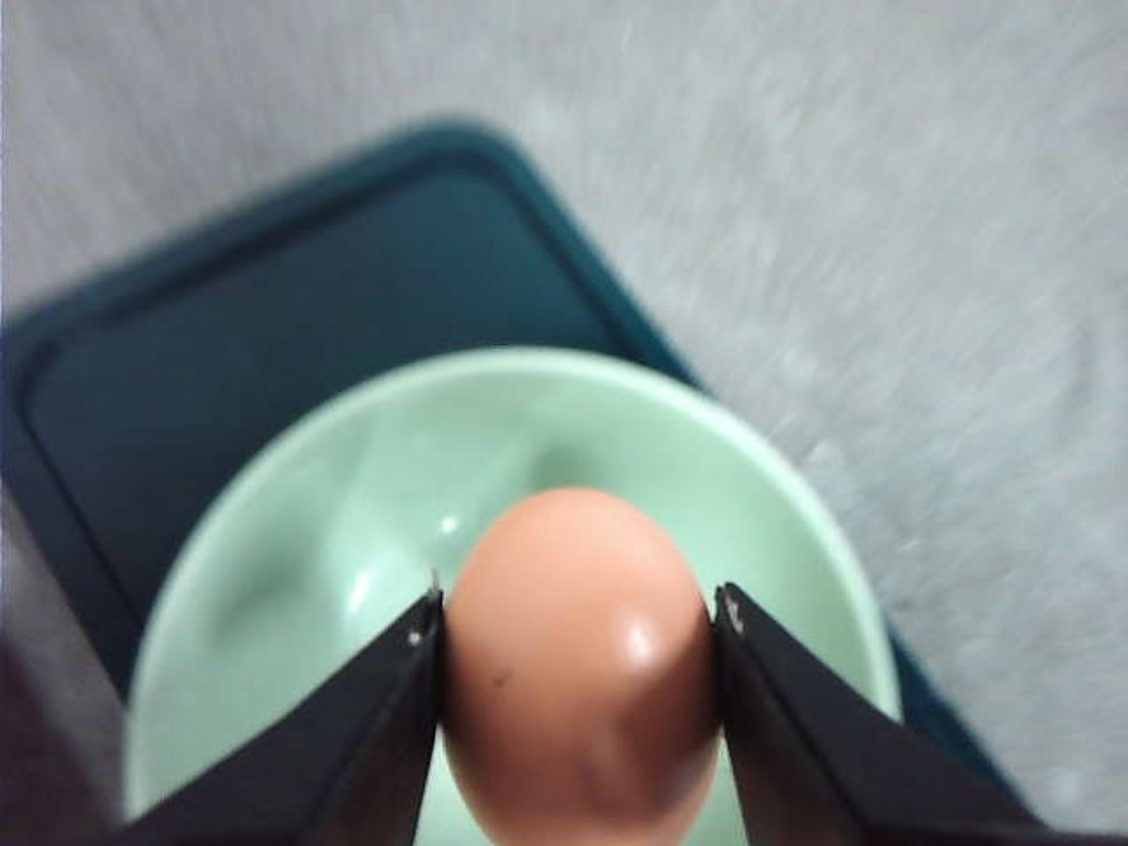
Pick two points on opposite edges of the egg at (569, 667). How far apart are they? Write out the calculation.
Physical size ≈ 3.6 cm
Opposite edges: (445, 667), (714, 667)
Size in the image = 714 - 445 = 269 px
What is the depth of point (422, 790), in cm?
10.6
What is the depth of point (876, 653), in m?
0.16
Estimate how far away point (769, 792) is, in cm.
9.5
